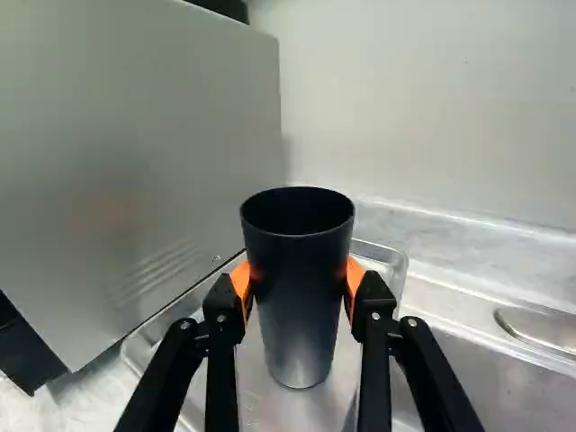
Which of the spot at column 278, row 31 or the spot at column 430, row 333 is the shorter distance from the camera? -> The spot at column 430, row 333
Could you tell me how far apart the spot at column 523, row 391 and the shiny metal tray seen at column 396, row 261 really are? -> 7.6 in
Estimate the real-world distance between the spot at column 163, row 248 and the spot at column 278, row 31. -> 15.5 in
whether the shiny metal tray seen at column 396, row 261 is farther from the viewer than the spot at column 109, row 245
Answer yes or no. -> Yes
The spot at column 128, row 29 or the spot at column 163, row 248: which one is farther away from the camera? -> The spot at column 163, row 248
